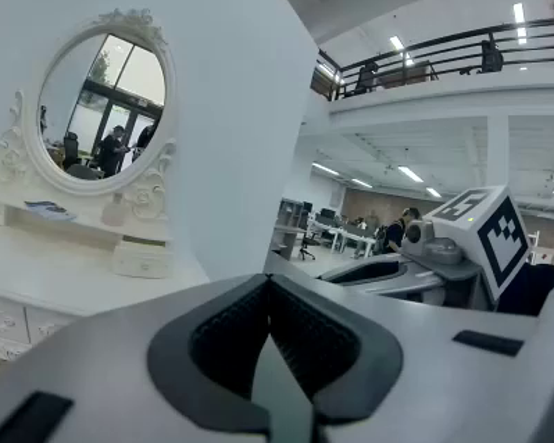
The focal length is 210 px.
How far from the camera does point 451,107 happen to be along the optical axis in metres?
1.664

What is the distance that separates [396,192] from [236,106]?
5.258 m

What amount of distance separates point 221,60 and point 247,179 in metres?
0.556

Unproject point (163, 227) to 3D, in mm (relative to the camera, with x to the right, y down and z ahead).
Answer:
(-431, 35, 753)

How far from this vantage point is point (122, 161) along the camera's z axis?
632 mm

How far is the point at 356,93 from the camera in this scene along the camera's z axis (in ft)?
10.008

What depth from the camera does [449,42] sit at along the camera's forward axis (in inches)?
68.97

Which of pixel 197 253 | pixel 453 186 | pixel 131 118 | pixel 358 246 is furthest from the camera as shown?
pixel 358 246

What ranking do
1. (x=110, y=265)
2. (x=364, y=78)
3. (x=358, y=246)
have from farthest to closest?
(x=358, y=246) → (x=364, y=78) → (x=110, y=265)

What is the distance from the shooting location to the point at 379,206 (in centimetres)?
523.9

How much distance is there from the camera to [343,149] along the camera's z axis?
4108 millimetres

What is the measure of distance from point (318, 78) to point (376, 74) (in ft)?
3.332

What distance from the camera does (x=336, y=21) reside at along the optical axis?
285.3cm

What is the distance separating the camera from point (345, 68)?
3031mm

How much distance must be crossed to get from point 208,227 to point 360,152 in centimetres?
398.1

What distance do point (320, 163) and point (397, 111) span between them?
249.1cm

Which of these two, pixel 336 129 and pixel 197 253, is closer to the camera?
pixel 197 253

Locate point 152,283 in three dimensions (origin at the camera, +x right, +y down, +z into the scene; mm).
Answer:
(-340, 186, 540)

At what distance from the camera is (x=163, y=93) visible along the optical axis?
628 mm

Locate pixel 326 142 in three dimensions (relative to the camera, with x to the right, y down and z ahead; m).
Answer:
(1.043, -1.597, 4.010)

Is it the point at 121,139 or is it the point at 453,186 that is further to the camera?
the point at 453,186

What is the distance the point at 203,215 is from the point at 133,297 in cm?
47.6
